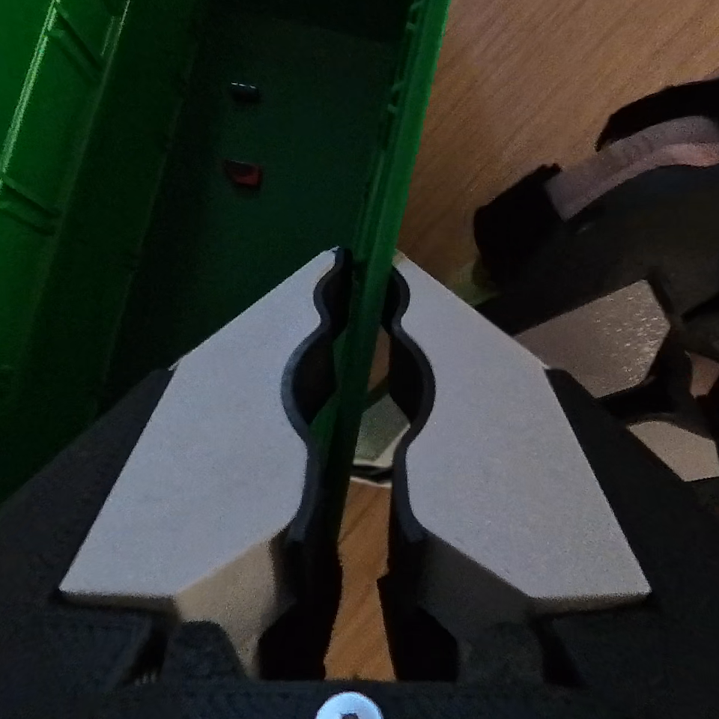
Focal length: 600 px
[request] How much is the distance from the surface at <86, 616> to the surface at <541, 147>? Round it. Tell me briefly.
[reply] Around 22 centimeters, point to point.
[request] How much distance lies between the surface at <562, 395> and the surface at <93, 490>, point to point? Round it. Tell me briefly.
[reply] Around 7 centimeters.
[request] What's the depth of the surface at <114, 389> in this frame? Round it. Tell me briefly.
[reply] The camera is 22 centimeters from the surface at <114, 389>.
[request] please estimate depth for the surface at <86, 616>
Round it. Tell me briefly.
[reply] Somewhere near 7 centimeters.
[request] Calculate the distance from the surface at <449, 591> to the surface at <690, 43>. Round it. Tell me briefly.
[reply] ~25 centimeters
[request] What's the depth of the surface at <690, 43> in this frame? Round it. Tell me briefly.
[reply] That's 23 centimeters.
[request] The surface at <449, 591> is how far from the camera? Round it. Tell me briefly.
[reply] Maybe 7 centimeters.
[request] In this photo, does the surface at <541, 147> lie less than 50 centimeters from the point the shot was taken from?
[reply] Yes.
